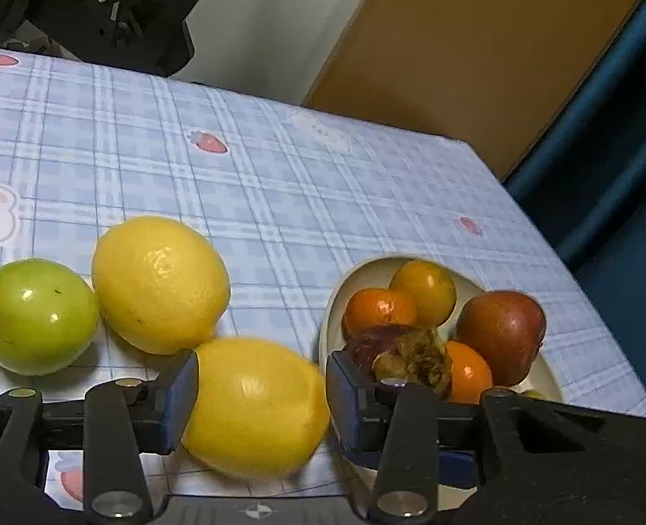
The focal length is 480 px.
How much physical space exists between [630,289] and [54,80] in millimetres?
666

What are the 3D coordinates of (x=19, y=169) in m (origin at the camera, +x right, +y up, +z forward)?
(-0.170, 0.052, 0.231)

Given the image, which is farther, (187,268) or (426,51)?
(426,51)

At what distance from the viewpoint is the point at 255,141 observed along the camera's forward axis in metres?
0.374

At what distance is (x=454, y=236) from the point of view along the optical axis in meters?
0.435

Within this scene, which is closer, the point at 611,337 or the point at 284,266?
the point at 284,266

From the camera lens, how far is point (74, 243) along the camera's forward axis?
0.727 ft

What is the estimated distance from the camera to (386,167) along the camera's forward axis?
0.462 m

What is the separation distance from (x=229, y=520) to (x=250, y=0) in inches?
50.13

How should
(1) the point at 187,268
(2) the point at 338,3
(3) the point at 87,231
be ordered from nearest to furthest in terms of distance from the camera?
1. (1) the point at 187,268
2. (3) the point at 87,231
3. (2) the point at 338,3

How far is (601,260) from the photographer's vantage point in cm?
58.5

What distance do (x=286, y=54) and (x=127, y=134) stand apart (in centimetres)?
103.2

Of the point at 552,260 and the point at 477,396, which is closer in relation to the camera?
the point at 477,396

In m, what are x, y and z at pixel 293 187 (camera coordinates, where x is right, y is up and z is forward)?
(-0.021, 0.056, 0.354)

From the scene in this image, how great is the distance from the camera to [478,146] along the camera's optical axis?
67.8 cm

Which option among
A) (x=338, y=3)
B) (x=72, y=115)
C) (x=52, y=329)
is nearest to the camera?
(x=52, y=329)

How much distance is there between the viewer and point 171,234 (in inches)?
7.32

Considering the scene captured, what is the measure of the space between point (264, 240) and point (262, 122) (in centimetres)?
15.1

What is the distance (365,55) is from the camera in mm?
595

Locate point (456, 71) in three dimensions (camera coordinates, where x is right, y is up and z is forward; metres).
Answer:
(0.186, 0.254, 0.601)

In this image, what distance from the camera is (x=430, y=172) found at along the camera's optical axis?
511mm

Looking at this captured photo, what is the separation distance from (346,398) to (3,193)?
21.1 cm

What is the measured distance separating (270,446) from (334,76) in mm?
557
